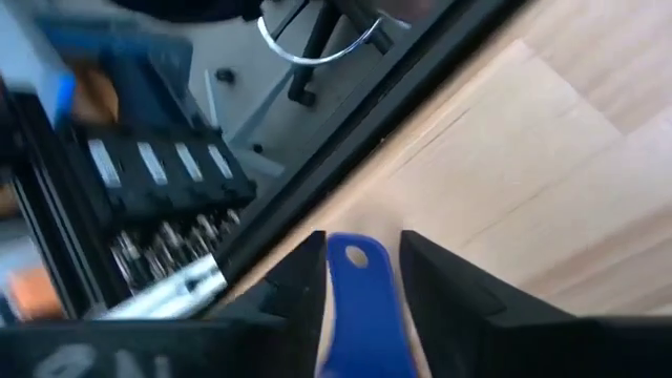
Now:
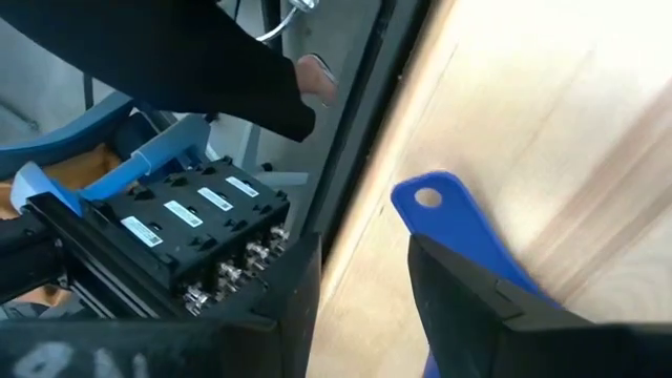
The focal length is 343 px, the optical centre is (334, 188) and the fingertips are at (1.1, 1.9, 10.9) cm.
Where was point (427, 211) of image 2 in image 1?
[353, 268]
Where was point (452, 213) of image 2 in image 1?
[371, 278]
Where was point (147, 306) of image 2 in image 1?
[73, 231]
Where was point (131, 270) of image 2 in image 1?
[77, 195]
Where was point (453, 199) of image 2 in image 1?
[376, 266]
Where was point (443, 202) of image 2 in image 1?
[368, 265]
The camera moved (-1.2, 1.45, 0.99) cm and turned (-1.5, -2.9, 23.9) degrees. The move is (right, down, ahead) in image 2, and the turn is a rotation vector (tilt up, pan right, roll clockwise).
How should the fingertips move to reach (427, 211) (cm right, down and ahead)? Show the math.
In image 1: (353, 268)
Lens distortion: small
With the camera's turn undone = (353, 268) rotated by (1.5, 2.9, -23.9) degrees = (399, 241)
Disparity in y = 241 − 211 = 30 px
Pixels from centre = 241 − 188 = 53 px
Depth = (focal length × move down − pixels from centre × move ahead) ÷ disparity = (343 × 1.45 − 53 × 0.99) ÷ 30 = (497.35 − 52.47) ÷ 30 = 444.88 ÷ 30 = 14.8 cm
Right of the camera = (x − centre x) × depth ÷ focal length = (427 − 334) × 14.8 ÷ 343 = 4.0 cm
Down from the camera = (y − centre y) × depth ÷ focal length = (211 − 188) × 14.8 ÷ 343 = 1.0 cm
From the fingertips = (right, down, depth) − fingertips = (4.0, 1.0, 14.8) − (1.1, 1.9, 10.9) = (2.9, -0.9, 3.9) cm
Between the fingers? no
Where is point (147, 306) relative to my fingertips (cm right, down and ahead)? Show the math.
In image 1: (73, 231)
Lens distortion: small, but the shift is too small to rely on once the turn is undone
Depth by eye ≈ 27.8 cm
Right of the camera ≈ -15.4 cm
Down from the camera ≈ 9.6 cm
From the fingertips = (right, down, depth) − fingertips = (-15.4, 9.6, 27.8) − (1.1, 1.9, 10.9) = (-16.5, 7.7, 16.9) cm
Between the fingers? no
